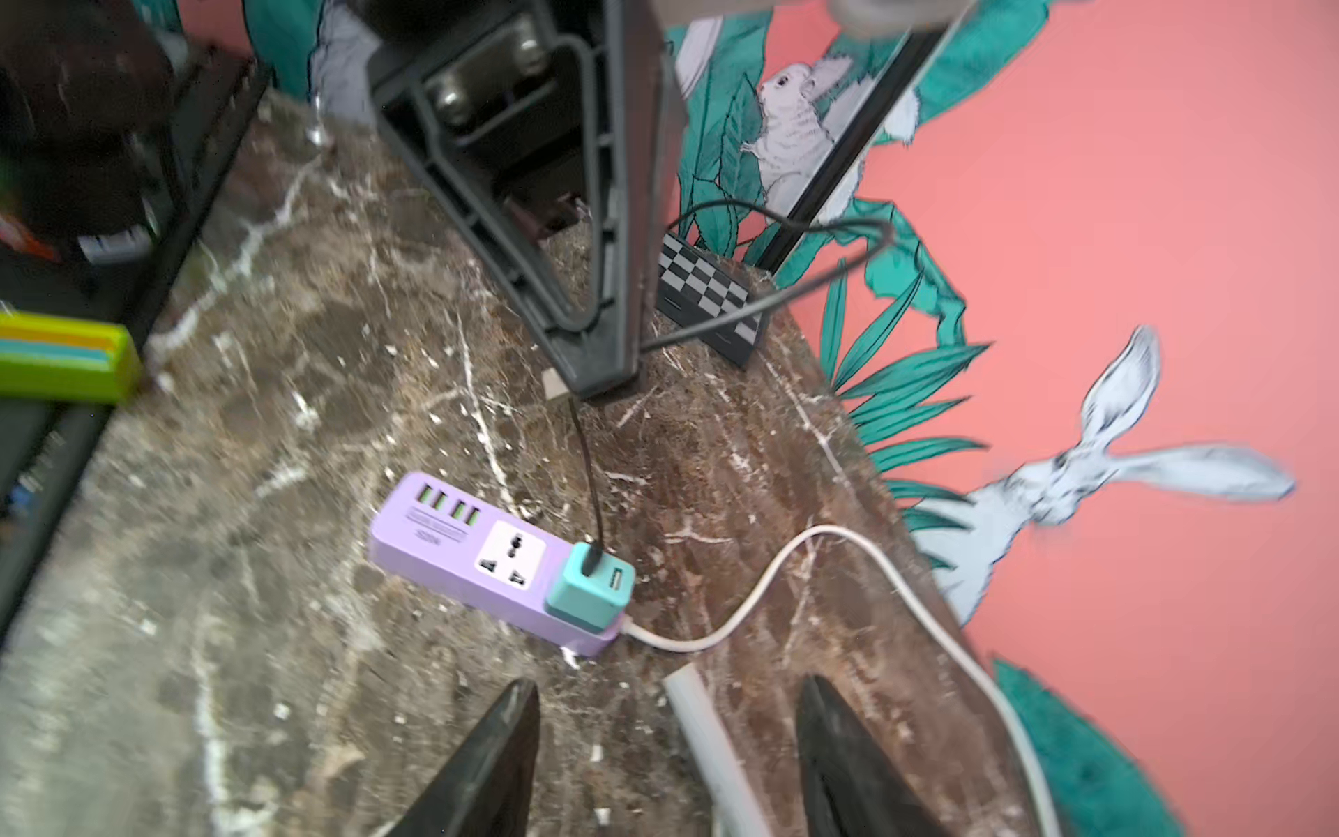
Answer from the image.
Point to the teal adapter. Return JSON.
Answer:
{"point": [591, 587]}
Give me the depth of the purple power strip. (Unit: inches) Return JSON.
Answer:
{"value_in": 11.2}
